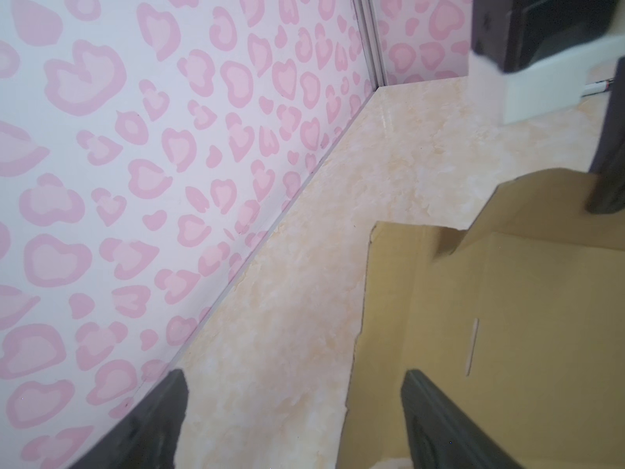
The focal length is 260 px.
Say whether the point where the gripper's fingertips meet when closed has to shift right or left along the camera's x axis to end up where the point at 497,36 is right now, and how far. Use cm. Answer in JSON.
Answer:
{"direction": "right", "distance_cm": 7.0}

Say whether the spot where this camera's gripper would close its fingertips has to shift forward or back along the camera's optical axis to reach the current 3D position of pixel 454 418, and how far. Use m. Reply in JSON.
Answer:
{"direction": "back", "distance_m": 0.022}

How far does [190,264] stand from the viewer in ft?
1.572

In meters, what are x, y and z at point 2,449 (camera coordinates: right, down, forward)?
(-0.426, 0.277, 0.327)

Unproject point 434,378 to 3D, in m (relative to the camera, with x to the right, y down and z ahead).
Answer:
(0.083, 0.092, 0.188)

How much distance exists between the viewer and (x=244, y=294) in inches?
19.41

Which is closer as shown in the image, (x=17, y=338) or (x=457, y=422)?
(x=457, y=422)

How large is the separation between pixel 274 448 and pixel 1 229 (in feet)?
1.370

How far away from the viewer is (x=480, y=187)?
1.430ft

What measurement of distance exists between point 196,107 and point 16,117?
0.223 m

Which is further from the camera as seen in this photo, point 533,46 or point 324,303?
point 324,303

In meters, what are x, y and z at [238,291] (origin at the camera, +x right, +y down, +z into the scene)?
(-0.148, 0.105, 0.505)

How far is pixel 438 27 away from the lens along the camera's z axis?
0.632 meters

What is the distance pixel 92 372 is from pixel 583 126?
0.841 metres

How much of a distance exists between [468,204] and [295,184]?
14.19 inches

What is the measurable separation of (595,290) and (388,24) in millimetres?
718

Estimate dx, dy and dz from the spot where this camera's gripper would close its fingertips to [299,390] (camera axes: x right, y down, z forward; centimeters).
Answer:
(-1.1, 14.6, 26.2)

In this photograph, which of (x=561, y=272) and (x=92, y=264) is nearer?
(x=561, y=272)

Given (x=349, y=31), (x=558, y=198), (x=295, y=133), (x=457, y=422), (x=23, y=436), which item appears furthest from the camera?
(x=349, y=31)

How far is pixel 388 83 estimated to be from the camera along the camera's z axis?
789 millimetres

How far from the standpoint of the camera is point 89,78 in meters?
0.323

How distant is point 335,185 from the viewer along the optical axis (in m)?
0.577

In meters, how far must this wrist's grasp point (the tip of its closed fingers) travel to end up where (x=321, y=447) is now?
0.283

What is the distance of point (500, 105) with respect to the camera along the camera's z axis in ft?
0.331

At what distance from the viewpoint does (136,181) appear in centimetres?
38.5

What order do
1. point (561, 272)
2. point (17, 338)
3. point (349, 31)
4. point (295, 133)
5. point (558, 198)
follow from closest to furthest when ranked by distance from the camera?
point (558, 198) < point (561, 272) < point (17, 338) < point (295, 133) < point (349, 31)

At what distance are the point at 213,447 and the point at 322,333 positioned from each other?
0.683 feet
